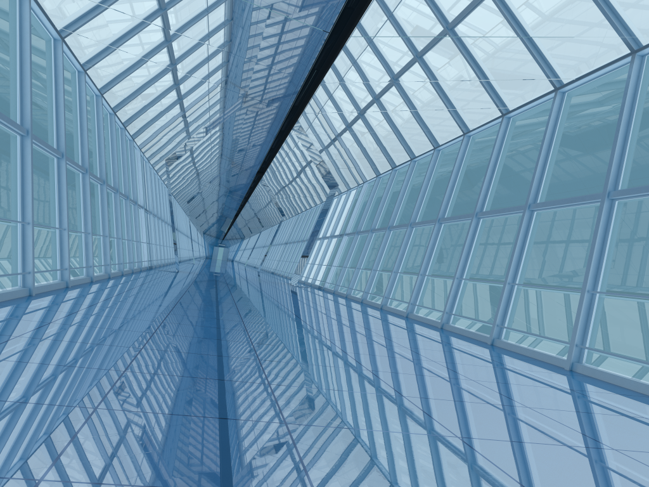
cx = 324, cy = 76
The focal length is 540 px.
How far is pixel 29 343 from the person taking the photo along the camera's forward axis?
167 inches

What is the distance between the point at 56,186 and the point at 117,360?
42.2 metres

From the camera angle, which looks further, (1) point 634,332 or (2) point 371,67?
(1) point 634,332

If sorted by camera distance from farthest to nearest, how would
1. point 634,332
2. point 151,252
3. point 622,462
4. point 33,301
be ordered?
point 634,332
point 151,252
point 33,301
point 622,462

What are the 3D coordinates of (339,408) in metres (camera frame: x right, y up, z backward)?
(0.09, -2.11, -3.41)

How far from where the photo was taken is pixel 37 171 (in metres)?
23.7

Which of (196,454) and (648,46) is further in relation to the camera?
(648,46)

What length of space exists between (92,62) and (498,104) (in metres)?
8.59

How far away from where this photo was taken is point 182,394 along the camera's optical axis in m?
3.30

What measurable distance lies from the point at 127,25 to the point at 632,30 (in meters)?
7.52

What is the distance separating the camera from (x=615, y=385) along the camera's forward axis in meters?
5.77

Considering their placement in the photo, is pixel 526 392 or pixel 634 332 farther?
pixel 634 332

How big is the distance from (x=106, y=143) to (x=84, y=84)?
54.0 ft

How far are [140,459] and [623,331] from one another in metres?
43.8

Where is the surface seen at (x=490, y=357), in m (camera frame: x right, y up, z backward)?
(2.12, -3.60, -6.87)

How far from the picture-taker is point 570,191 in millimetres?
39135

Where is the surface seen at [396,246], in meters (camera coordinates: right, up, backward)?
(4.17, -9.86, -31.12)

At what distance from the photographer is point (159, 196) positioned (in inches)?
860

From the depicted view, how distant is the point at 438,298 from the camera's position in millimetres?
29379

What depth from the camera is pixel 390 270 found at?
30.0 m

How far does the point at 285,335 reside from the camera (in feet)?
21.4

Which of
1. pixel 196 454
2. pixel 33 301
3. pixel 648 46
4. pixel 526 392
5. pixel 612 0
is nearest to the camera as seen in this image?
pixel 196 454

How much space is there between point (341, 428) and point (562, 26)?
18.3 ft
